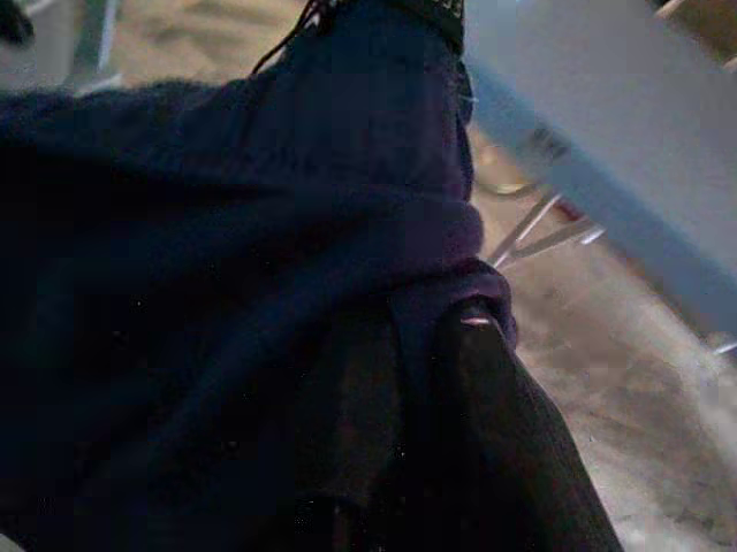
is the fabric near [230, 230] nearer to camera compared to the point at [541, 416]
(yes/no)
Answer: No
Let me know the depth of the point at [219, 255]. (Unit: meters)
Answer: Around 0.09 meters.
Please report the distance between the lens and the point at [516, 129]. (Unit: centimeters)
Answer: Its depth is about 34 centimeters.
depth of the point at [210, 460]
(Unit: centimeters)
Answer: Its depth is about 8 centimeters.
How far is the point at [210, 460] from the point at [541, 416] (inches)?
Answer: Approximately 2 inches.
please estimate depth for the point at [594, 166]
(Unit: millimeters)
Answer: Roughly 333 millimeters from the viewpoint.
